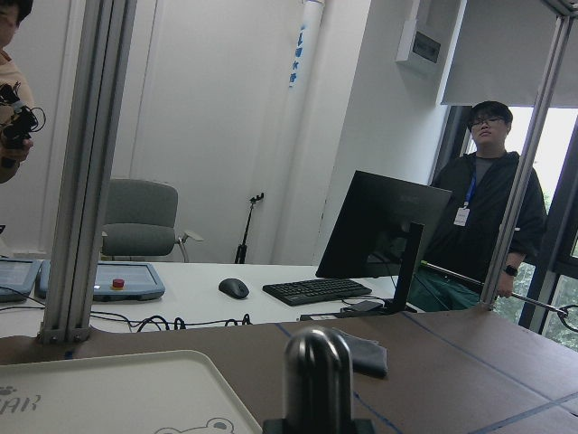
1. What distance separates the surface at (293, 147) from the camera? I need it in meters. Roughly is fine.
about 2.8 metres
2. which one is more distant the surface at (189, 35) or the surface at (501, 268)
the surface at (189, 35)
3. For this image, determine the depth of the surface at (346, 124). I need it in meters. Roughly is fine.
about 2.5 metres
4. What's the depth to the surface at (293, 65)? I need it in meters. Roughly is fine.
about 2.7 metres
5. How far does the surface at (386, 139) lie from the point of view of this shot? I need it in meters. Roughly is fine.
about 2.7 metres
